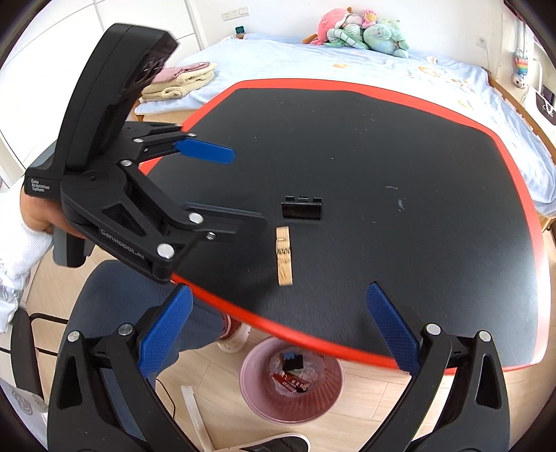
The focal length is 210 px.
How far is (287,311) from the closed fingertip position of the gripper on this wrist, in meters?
0.055

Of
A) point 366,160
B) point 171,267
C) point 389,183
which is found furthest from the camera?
point 366,160

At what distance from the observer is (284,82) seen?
44.9cm

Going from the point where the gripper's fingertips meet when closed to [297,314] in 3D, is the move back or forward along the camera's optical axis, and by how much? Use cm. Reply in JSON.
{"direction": "forward", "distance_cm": 3.9}

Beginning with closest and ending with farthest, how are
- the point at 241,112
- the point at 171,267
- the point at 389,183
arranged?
the point at 171,267
the point at 389,183
the point at 241,112

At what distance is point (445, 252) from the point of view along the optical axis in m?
0.169

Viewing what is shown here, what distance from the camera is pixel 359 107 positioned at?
33.3cm

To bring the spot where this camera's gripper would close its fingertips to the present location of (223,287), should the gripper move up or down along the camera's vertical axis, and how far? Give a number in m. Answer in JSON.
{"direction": "down", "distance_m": 0.021}

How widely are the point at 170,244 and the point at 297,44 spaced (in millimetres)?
1459

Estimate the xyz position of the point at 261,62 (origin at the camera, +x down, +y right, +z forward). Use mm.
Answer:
(-764, -77, 789)

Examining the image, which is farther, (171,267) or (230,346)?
(230,346)

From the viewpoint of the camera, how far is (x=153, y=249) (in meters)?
0.084

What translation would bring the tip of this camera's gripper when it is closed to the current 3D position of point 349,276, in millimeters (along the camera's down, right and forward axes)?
(9, 62, 49)

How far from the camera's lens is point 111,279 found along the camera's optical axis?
182 mm

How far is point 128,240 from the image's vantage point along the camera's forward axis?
0.080 m

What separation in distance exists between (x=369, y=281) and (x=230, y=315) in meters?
0.129

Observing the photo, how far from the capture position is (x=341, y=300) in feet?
0.552

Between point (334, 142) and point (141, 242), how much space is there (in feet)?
0.904

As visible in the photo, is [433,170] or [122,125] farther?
[433,170]

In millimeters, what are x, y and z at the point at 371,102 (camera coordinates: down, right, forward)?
(-244, 185, 344)

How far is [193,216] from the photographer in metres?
0.104

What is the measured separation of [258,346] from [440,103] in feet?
2.800

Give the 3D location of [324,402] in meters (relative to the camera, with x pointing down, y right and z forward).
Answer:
(0.372, 0.099, 0.327)

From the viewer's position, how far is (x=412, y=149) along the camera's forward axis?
0.844 feet

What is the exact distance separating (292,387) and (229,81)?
3.478ft

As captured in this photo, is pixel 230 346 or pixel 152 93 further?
pixel 152 93

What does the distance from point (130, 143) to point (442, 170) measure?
355 millimetres
